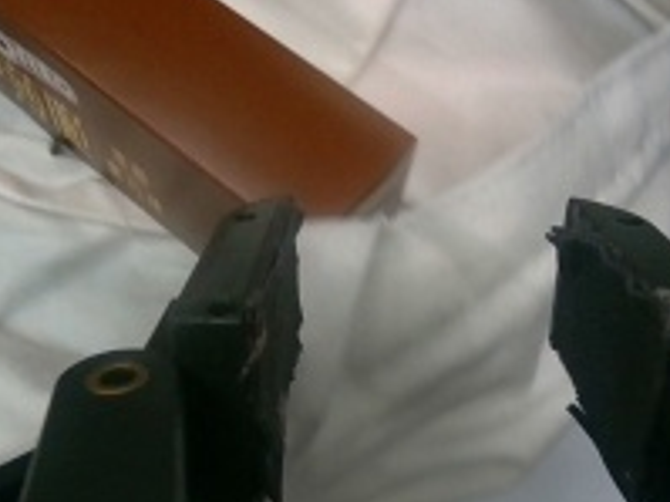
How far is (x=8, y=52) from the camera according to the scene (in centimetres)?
22.6

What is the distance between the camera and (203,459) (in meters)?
0.077

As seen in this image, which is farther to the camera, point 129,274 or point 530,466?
point 129,274

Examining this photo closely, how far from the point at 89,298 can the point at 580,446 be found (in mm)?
167

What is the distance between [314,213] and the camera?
0.185m

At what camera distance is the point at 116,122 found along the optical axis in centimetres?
20.5

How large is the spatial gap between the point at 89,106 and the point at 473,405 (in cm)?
13.5

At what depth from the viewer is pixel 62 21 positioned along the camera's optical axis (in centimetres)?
20.8

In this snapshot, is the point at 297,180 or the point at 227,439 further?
the point at 297,180

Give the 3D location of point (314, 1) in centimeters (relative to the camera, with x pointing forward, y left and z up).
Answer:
(28.5, 0.8, 9.8)

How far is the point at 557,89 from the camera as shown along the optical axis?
10.24 inches

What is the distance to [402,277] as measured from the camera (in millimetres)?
142

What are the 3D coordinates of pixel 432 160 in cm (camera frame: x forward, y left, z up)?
(26.6, -3.6, 3.3)

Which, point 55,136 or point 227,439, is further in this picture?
point 55,136

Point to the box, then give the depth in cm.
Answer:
(132, 42), 20.7 cm

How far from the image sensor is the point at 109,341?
0.230m

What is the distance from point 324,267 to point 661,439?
2.85 inches

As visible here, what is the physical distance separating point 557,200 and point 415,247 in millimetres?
36
